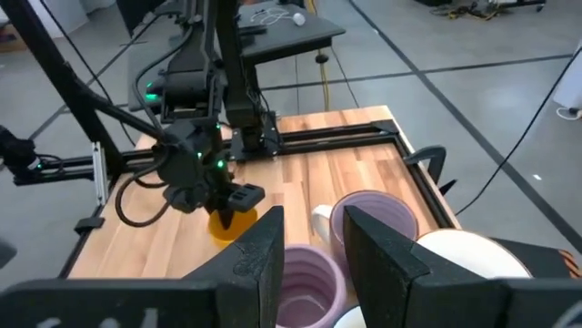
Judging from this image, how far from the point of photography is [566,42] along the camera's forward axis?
3049 millimetres

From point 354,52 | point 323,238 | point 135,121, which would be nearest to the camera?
point 323,238

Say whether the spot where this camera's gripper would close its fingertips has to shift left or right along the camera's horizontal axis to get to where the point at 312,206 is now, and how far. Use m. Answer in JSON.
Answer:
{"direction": "right", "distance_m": 0.041}

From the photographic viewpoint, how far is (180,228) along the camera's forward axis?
0.626m

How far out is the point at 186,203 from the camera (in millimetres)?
428

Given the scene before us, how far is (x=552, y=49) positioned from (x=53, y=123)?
4907 millimetres

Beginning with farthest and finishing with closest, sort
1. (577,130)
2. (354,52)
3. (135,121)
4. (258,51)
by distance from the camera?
(354,52) > (577,130) > (258,51) > (135,121)

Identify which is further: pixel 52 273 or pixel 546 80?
pixel 546 80

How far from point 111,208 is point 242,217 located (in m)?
0.363

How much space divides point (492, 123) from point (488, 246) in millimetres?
2346

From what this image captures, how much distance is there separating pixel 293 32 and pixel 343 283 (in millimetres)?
999

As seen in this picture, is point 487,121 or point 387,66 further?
point 387,66

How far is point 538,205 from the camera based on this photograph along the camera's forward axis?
157.1 cm

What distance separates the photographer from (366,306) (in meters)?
0.084

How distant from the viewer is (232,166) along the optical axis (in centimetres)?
76.1

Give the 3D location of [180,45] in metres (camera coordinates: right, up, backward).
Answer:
(-0.164, 0.182, -0.447)

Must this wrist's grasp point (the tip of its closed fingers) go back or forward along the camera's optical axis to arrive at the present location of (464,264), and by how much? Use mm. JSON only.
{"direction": "forward", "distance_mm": 129}

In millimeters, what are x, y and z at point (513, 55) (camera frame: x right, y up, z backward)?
(2273, 1106, -2943)

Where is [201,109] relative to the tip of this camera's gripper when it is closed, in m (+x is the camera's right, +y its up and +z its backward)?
(-0.137, 0.098, -0.319)

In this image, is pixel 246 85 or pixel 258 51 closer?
pixel 246 85

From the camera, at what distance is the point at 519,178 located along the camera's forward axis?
173.3cm

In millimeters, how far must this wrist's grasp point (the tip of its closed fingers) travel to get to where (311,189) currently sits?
570

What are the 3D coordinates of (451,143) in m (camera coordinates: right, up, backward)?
(1.126, 0.147, -2.021)

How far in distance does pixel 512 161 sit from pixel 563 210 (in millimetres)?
401

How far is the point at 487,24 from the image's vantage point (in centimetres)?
365.2

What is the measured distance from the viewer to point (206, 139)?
1.368 ft

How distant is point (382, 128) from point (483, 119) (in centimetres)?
186.1
